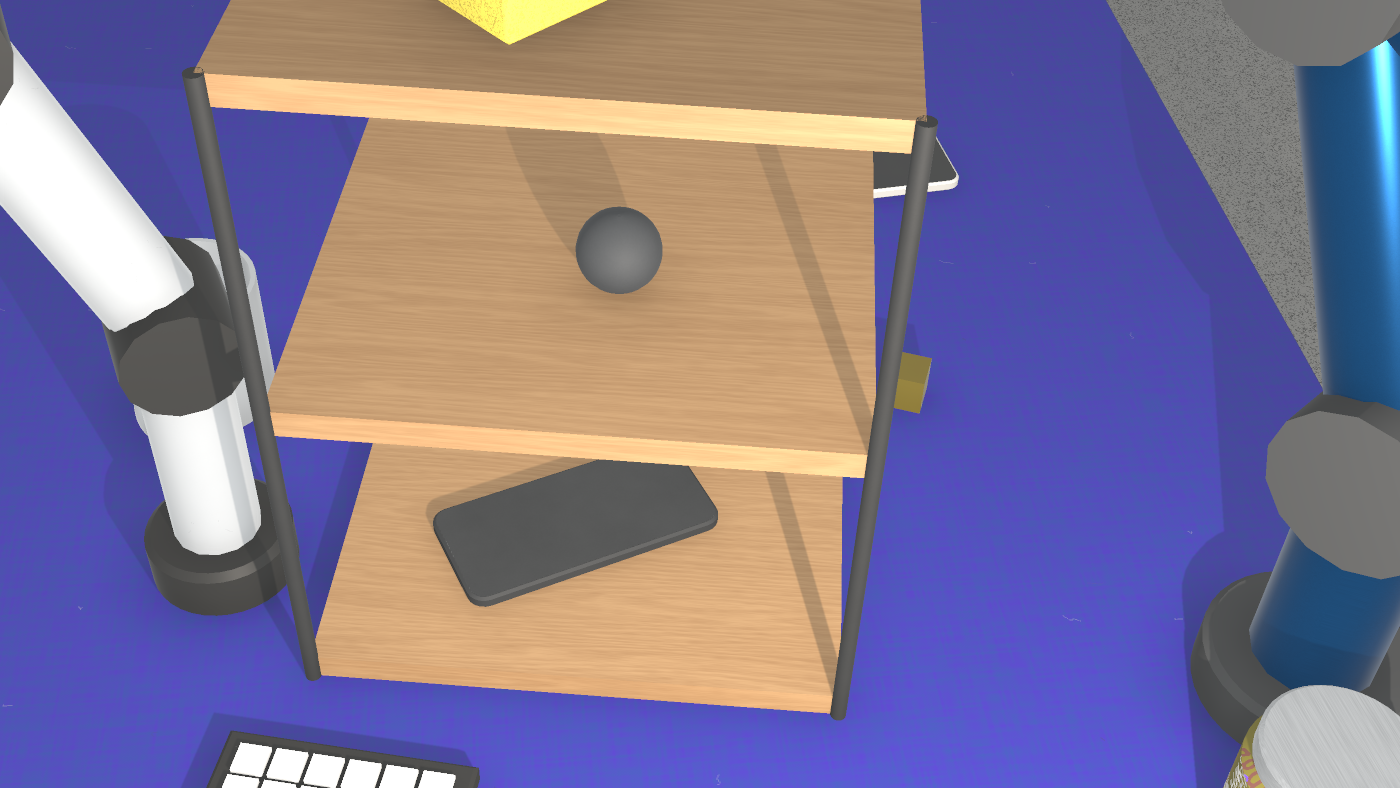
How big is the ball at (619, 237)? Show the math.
True size ~ 4.1 cm
Edges: (619, 207), (619, 293)
Apparent size = 293 - 207 = 86 px
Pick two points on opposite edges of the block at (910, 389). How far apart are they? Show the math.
True size ~ 3.5 cm
Edges: (907, 410), (917, 355)
Apparent size = sqrt((917 - 907)**2 + (410 - 355)**2) = 56 px
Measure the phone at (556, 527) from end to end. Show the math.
True size ~ 15.2 cm
Edges: (450, 563), (697, 480)
Apparent size = sqrt((697 - 450)**2 + (563 - 480)**2) = 261 px
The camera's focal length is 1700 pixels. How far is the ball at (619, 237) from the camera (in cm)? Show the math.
Depth = focal length * true size / apparent size = 1700 * 4.1 / 86 = 81.0 cm
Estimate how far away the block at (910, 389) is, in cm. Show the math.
Depth = focal length * true size / apparent size = 1700 * 3.5 / 56 = 106.2 cm
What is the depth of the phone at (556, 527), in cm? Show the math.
Depth = focal length * true size / apparent size = 1700 * 15.2 / 261 = 99.0 cm
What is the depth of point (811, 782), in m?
0.871
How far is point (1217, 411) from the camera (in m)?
1.083
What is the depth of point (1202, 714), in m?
0.911
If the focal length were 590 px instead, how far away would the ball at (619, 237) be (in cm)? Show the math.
Depth = focal length * true size / apparent size = 590 * 4.1 / 86 = 28.1 cm
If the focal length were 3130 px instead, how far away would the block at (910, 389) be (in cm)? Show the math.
Depth = focal length * true size / apparent size = 3130 * 3.5 / 56 = 195.6 cm
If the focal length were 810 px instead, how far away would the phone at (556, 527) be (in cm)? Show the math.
Depth = focal length * true size / apparent size = 810 * 15.2 / 261 = 47.2 cm
